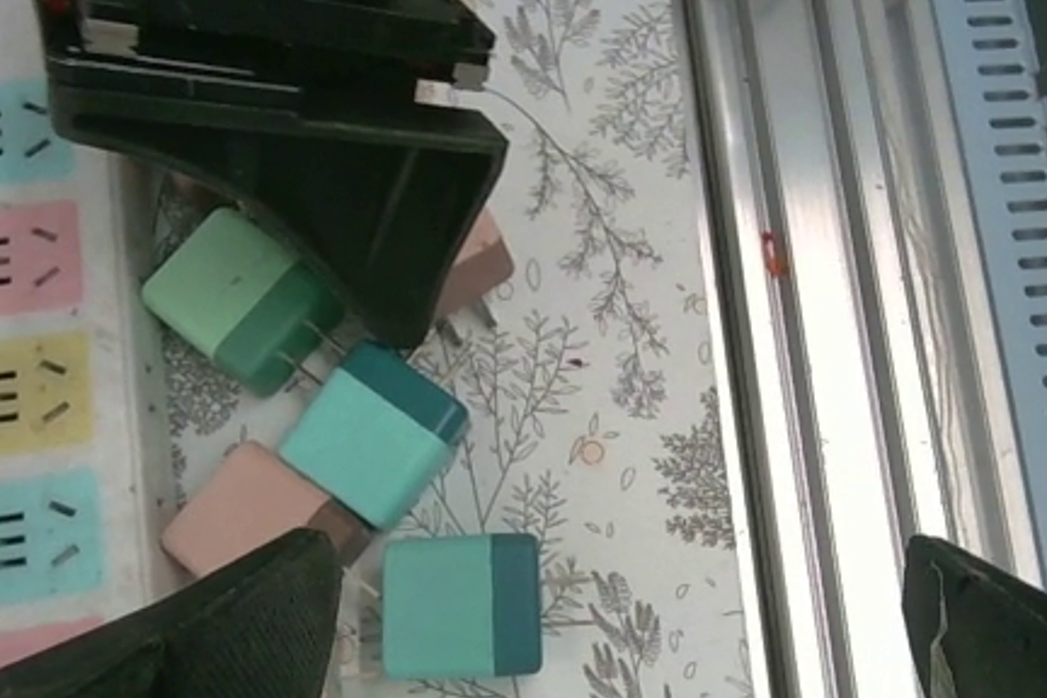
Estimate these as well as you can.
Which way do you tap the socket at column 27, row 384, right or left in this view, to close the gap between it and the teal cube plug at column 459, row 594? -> right
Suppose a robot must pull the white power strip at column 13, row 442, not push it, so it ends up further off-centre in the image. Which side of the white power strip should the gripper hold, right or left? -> left
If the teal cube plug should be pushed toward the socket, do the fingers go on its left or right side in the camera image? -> right
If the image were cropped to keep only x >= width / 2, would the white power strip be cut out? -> yes
